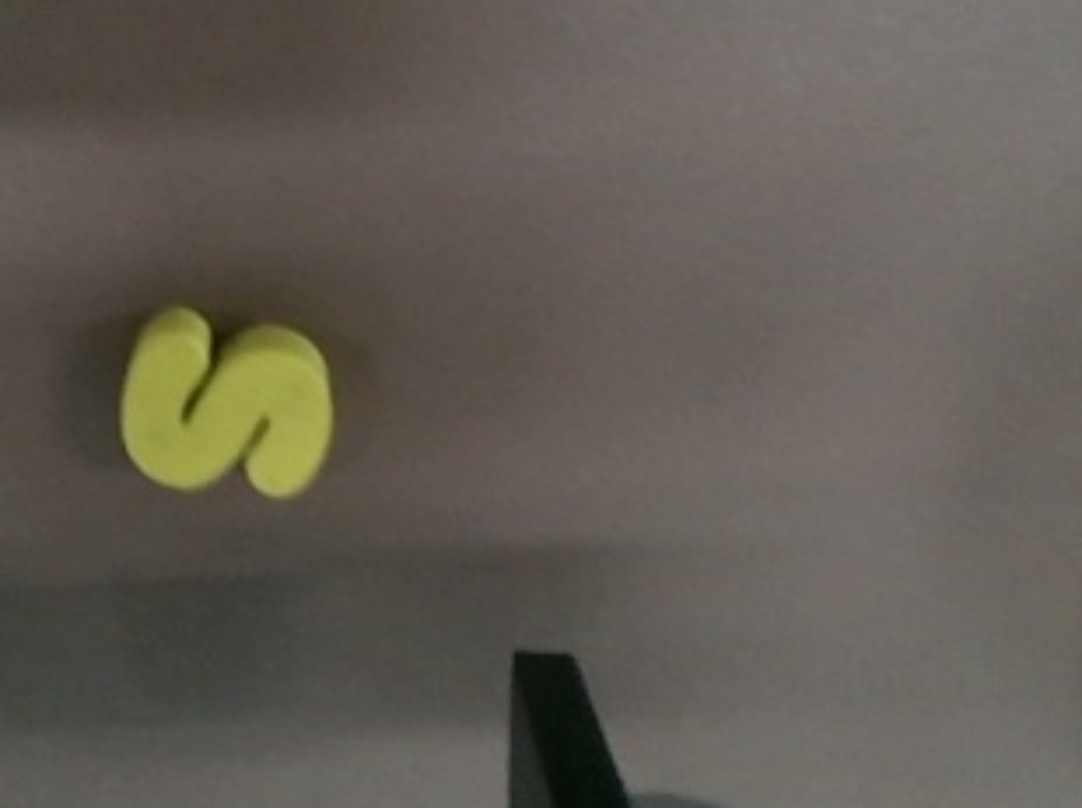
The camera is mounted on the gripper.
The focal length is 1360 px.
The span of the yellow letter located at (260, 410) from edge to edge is 1.7 centimeters.
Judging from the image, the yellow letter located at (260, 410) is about 2.5 centimeters long.
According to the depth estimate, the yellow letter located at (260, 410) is 15.9 centimeters from the camera.
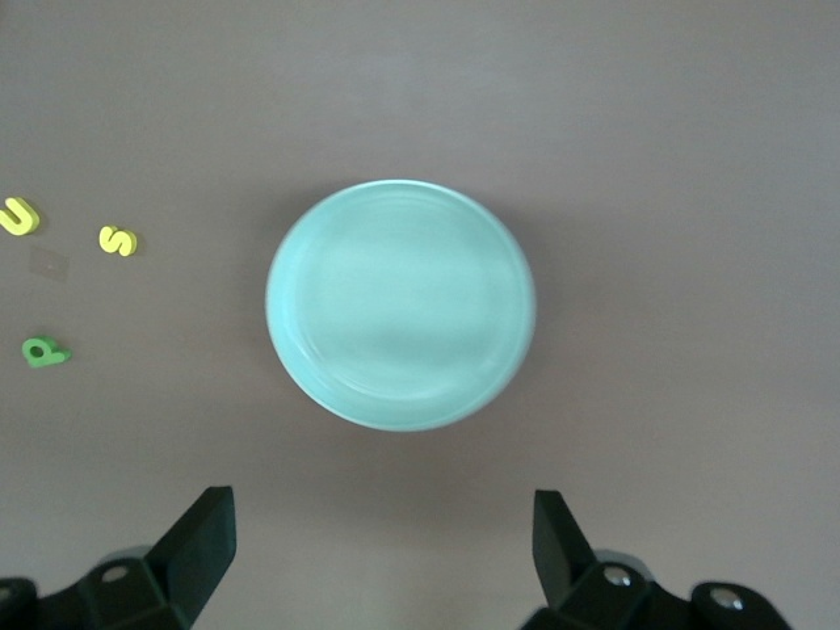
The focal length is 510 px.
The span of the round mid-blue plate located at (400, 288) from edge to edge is 20.1 centimeters.
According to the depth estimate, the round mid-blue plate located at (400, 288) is 39.9 centimeters from the camera.
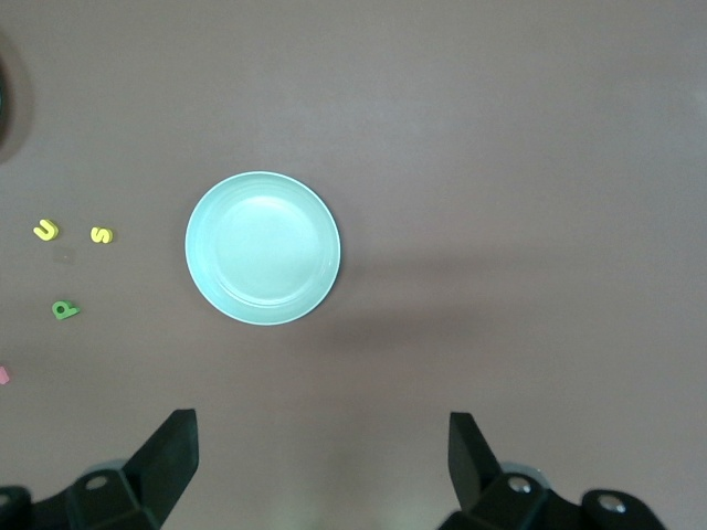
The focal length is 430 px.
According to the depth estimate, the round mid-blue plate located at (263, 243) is 56.5 centimeters from the camera.
